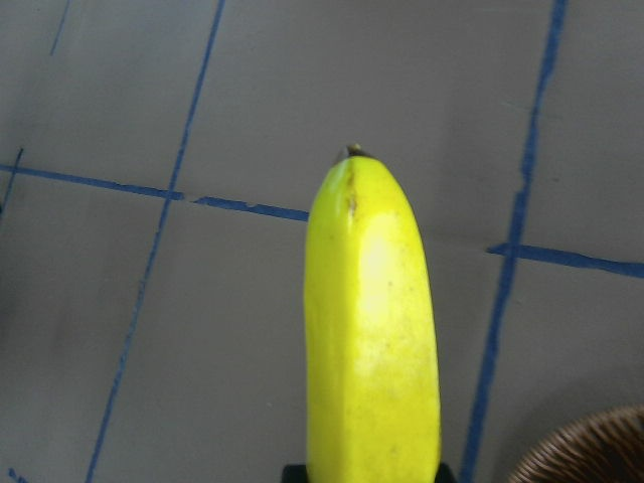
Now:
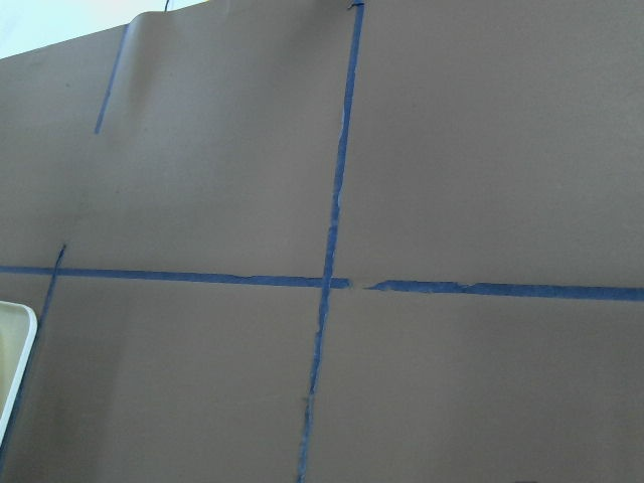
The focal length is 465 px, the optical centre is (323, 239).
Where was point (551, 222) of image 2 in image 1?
[313, 160]
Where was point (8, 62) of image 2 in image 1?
out of view
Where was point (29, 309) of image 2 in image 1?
out of view
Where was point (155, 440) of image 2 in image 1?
[55, 301]
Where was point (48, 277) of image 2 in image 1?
[10, 174]
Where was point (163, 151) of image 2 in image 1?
[90, 75]
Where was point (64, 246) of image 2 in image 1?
[22, 150]
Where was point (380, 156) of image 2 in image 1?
[222, 93]
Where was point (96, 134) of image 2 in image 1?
[52, 56]
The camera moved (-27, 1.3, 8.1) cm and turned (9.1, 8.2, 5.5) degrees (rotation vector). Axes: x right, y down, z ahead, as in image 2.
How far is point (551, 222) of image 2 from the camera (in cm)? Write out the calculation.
Same point in image 1: (313, 160)
Lens distortion: small
With the camera's turn undone = (313, 160) rotated by (-9.1, -8.2, -5.5) degrees = (242, 239)
Disparity in x = 242 − 551 = -309 px
Pixels from centre = 242 − 323 = -81 px
Depth = (focal length × move right − pixels from centre × move ahead) / disparity = (465 × (-27) − (-81) × 8.1) / (-309) = (-12555 − (-656.1)) / (-309) = -11898.9 / (-309) = 38.5 cm
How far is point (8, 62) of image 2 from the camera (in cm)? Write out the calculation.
Same point in image 1: out of view, so can't triangulate
Depth ≈ 85.8 cm
